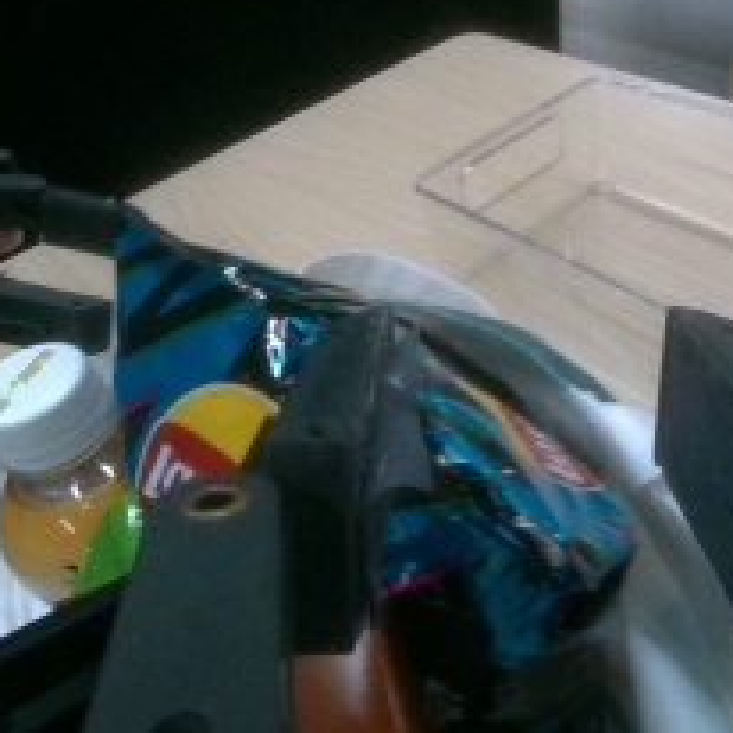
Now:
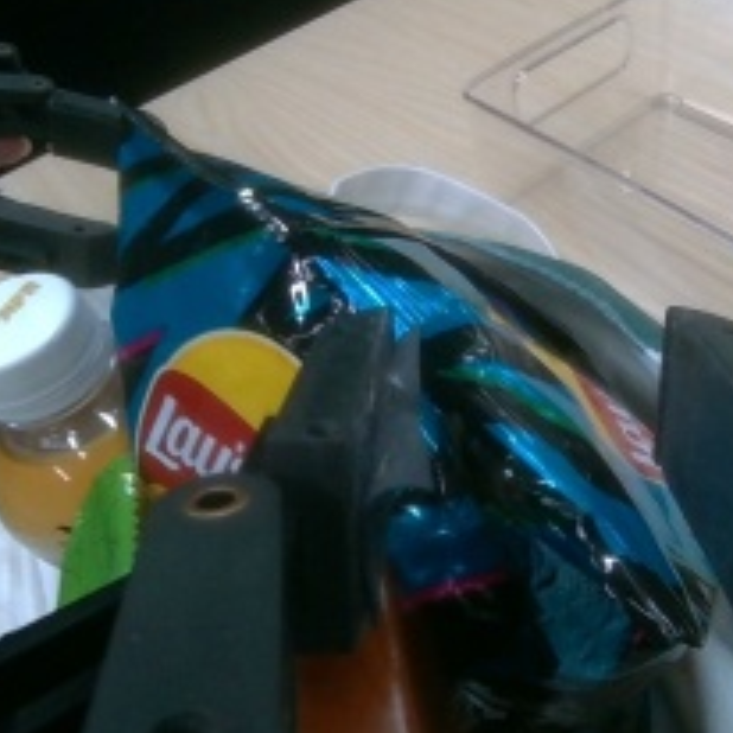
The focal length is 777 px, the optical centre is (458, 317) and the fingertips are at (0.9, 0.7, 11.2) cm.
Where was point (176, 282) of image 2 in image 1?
[170, 348]
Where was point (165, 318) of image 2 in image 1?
[161, 379]
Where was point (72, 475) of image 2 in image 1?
[76, 523]
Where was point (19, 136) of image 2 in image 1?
[13, 229]
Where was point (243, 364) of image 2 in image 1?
[230, 412]
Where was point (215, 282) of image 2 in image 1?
[204, 346]
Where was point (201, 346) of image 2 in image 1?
[192, 400]
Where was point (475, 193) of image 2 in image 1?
[429, 274]
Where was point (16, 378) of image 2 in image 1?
[33, 431]
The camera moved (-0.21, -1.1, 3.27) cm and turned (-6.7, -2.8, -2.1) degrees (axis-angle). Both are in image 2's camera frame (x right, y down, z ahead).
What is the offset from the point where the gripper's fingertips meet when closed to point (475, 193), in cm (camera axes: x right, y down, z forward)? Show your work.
Match in image 1: (429, 274)
Lens distortion: small, but the shift is too small to rely on once the turn is undone
Depth by eye ≈ 34.3 cm
Right of the camera = (x − centre x) × depth ÷ focal length = (475 − 458) × 34.3 ÷ 777 = 0.8 cm
Down from the camera = (y − centre y) × depth ÷ focal length = (193 − 317) × 34.3 ÷ 777 = -5.5 cm
Offset = (right, down, depth) − fingertips = (0.8, -5.5, 34.3) − (0.9, 0.7, 11.2) = (-0.1, -6.2, 23.1) cm
Between the fingers? no
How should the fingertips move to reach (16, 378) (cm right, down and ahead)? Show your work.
Match in image 1: (33, 431)
Lens distortion: small
Without the rotation = (33, 431) rotated by (6.7, 2.8, 2.1) degrees = (83, 323)
Parallax in x = 83 − 16 = 67 px
Pixels from centre = 83 − 458 = -375 px
Depth = (focal length × move right − pixels from centre × move ahead) ÷ parallax = (777 × (-0.21) − (-375) × 3.27) ÷ 67 = (-163.17 − (-1226.25)) ÷ 67 = 1063.08 ÷ 67 = 15.9 cm
Right of the camera = (x − centre x) × depth ÷ focal length = (16 − 458) × 15.9 ÷ 777 = -9.0 cm
Down from the camera = (y − centre y) × depth ÷ focal length = (378 − 317) × 15.9 ÷ 777 = 1.2 cm
Offset = (right, down, depth) − fingertips = (-9.0, 1.2, 15.9) − (0.9, 0.7, 11.2) = (-9.9, 0.5, 4.7) cm
Between the fingers? no
